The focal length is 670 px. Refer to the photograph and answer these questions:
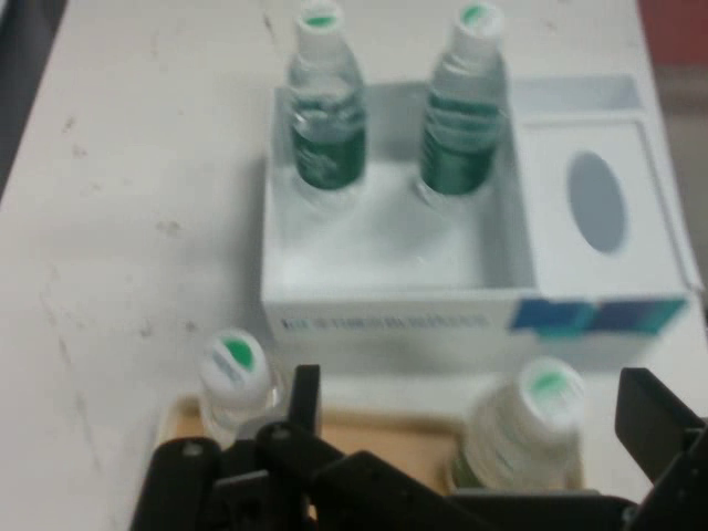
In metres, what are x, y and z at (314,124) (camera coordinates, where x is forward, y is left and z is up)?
(0.474, 0.028, 0.099)

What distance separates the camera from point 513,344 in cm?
50.4

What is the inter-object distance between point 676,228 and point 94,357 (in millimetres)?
436

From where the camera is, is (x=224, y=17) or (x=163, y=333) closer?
(x=163, y=333)

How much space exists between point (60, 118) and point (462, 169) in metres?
0.39

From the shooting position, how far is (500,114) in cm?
46.7

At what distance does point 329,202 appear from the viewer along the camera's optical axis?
558mm

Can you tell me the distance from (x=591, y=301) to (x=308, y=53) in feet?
0.81

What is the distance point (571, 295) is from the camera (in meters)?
0.44

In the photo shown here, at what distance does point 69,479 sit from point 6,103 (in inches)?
22.86

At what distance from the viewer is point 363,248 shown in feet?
1.80

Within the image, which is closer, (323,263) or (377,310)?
(377,310)

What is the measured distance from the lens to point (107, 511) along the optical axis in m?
0.47

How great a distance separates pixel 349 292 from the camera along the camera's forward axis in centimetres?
52.9

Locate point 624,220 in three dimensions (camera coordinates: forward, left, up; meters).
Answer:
(0.469, -0.187, 0.031)

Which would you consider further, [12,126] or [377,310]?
[12,126]

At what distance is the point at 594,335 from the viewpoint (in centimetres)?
49.2

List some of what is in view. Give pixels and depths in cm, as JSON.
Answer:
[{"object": "white box", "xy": [387, 305], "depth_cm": 44.8}, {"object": "wooden tray", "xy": [376, 433], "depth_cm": 48.6}]
